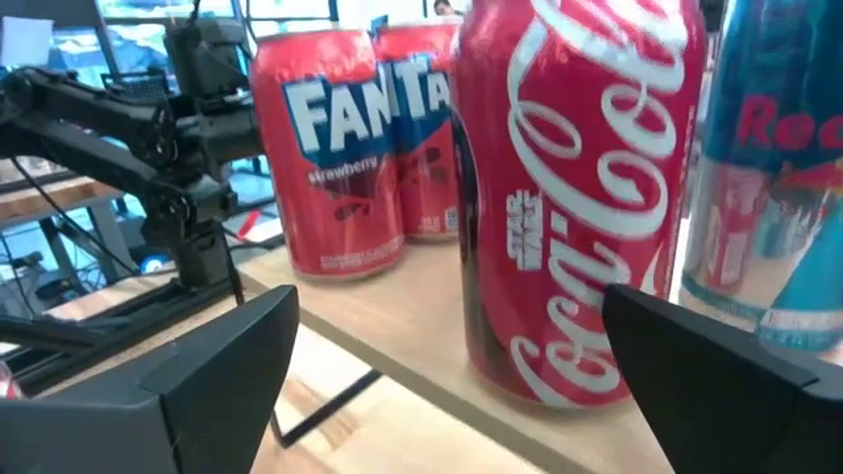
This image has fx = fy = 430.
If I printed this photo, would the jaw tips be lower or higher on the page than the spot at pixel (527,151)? lower
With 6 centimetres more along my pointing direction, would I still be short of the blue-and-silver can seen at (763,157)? no
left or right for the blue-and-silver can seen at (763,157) right
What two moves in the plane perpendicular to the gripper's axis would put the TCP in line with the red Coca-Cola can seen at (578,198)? right by 28 millimetres and up by 28 millimetres
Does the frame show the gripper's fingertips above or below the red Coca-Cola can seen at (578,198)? below
